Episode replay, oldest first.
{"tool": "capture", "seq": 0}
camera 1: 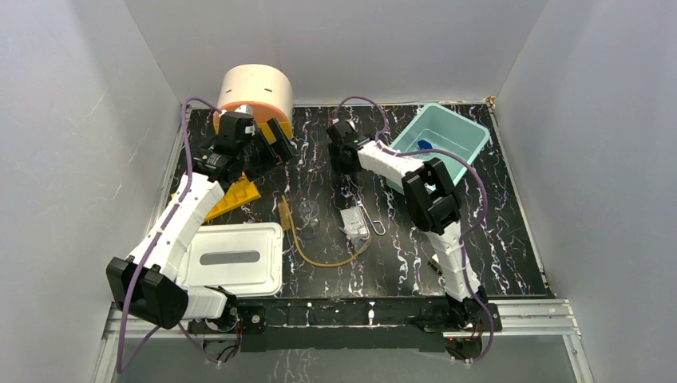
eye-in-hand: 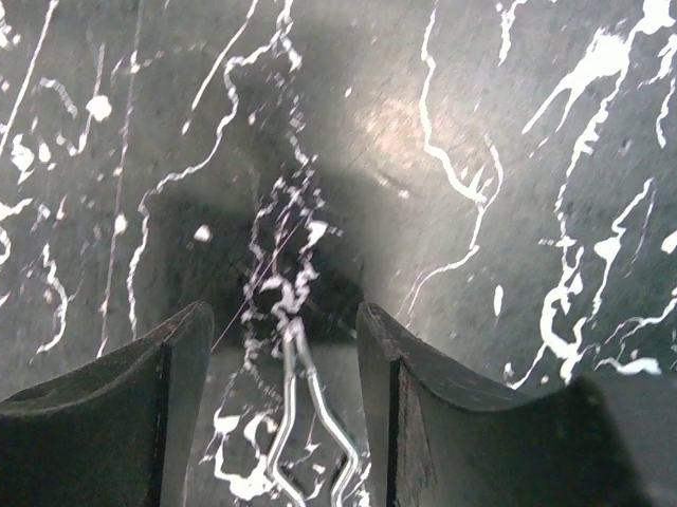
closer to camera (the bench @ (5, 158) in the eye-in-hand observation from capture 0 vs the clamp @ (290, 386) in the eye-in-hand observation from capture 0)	bench
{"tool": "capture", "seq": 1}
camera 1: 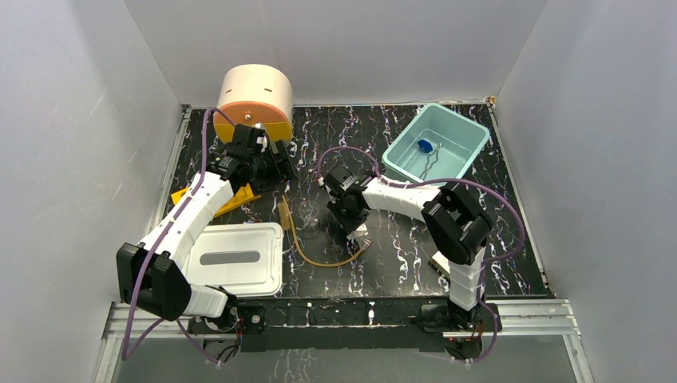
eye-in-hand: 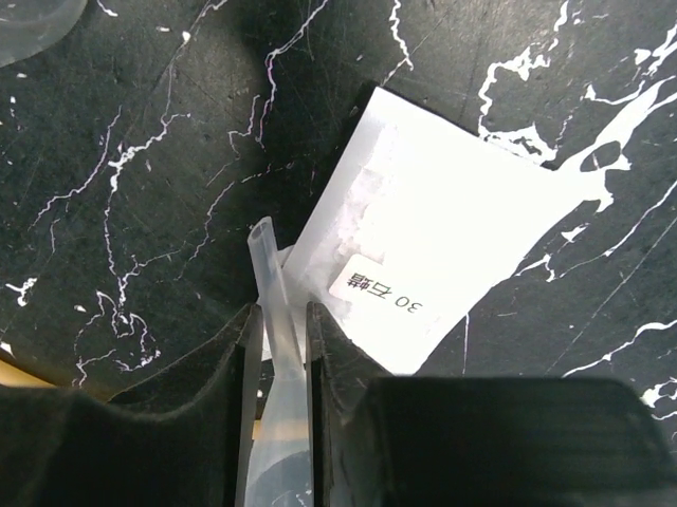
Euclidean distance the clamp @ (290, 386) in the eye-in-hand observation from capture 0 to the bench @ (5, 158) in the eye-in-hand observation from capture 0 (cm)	12.1
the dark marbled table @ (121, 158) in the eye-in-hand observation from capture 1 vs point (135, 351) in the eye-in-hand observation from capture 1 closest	dark marbled table @ (121, 158) in the eye-in-hand observation from capture 1
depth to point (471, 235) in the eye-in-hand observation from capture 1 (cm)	13.2
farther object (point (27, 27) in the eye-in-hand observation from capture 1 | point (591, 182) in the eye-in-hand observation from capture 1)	point (591, 182) in the eye-in-hand observation from capture 1
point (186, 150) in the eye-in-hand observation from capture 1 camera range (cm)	12.0
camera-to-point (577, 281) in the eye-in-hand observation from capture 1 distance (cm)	14.2
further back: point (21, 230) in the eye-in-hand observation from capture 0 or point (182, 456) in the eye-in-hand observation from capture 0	point (21, 230) in the eye-in-hand observation from capture 0
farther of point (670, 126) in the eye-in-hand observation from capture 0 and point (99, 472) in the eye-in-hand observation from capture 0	point (670, 126) in the eye-in-hand observation from capture 0
